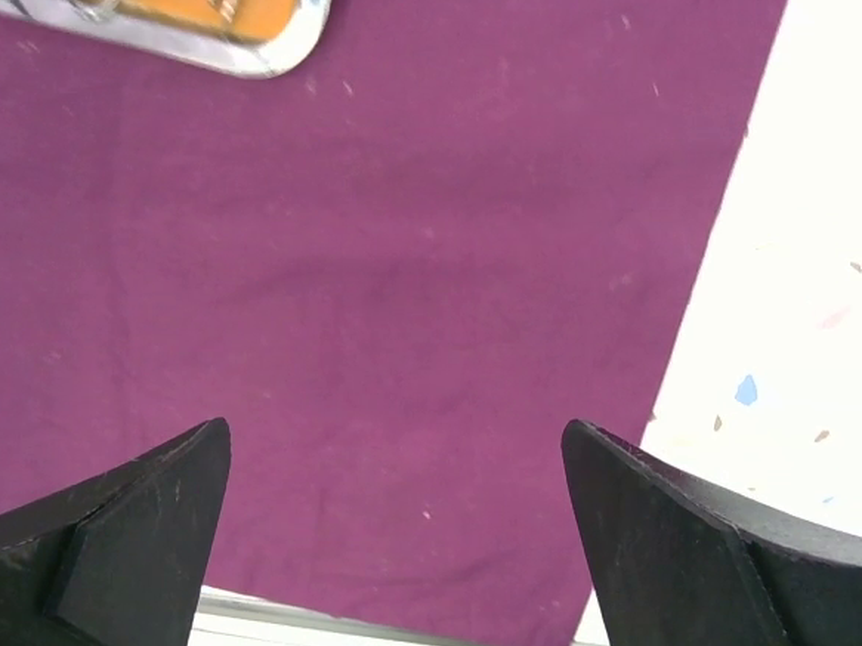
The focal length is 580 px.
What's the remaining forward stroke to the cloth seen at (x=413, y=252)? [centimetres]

16 centimetres.

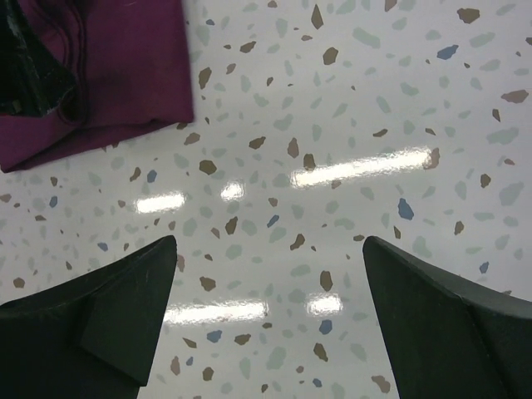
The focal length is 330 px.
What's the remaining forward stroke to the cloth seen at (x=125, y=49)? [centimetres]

28 centimetres.

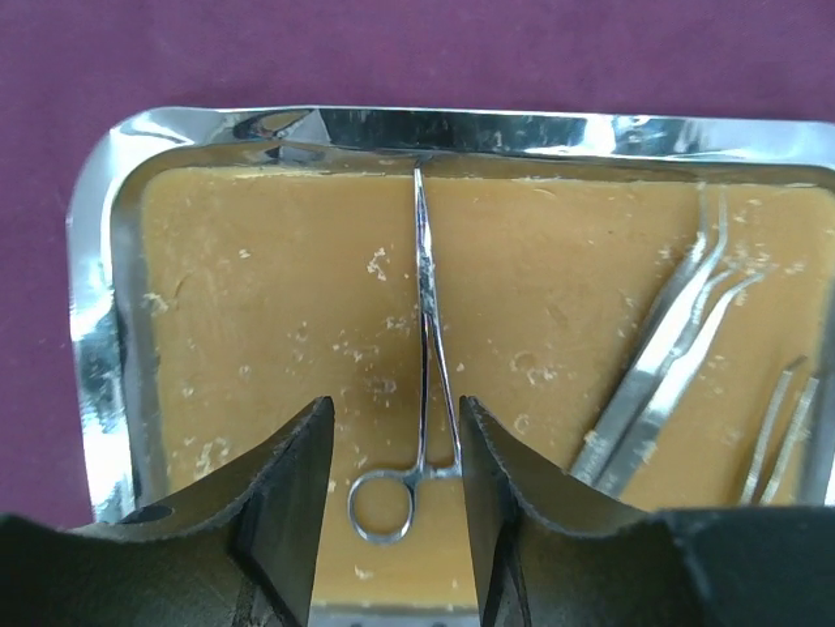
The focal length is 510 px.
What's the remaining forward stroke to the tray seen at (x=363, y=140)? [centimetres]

6 centimetres.

